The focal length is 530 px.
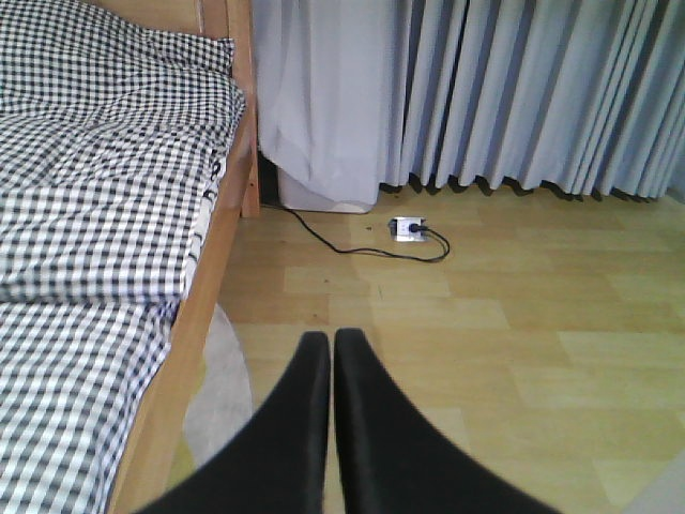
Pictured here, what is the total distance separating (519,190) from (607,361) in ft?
2.915

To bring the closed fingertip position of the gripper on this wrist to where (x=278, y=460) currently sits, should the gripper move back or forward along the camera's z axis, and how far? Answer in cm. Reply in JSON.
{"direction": "back", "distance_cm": 5.1}

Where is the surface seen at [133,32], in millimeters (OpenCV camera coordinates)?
(-535, -545, 1445)

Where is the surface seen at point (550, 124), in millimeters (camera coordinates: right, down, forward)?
(776, -386, 1889)

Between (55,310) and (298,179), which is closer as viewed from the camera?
(55,310)

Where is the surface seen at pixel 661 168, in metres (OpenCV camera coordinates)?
(1.216, -0.240, 1.968)

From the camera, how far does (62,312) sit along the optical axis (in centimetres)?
73.2

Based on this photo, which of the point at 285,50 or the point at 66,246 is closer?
the point at 66,246

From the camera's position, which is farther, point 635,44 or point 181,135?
point 635,44

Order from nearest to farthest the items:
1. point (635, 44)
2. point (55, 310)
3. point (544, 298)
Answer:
point (55, 310)
point (544, 298)
point (635, 44)

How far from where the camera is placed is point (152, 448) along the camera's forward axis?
2.411 feet

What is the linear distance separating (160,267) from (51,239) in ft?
0.501

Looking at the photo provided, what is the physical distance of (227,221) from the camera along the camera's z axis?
1232 mm

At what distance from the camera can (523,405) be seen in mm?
1246

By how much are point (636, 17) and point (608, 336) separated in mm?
1018

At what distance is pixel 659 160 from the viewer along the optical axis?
1941 millimetres

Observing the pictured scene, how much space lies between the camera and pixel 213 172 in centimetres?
103.0

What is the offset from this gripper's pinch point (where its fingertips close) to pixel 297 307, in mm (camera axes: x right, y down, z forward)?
(-96, 178, 1365)

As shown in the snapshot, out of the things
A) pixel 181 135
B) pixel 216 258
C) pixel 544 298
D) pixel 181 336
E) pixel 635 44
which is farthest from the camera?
pixel 635 44

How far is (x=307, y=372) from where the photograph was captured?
96mm

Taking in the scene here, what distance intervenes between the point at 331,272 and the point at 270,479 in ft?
5.124

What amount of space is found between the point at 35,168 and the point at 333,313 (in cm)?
83.9

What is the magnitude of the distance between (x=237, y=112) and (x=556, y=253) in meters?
1.119

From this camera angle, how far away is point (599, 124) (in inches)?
73.67

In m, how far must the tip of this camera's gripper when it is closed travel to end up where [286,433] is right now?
0.044

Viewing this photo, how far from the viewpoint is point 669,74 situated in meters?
1.796

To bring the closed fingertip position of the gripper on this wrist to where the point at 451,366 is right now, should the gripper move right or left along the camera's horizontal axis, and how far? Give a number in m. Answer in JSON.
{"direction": "right", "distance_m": 0.300}
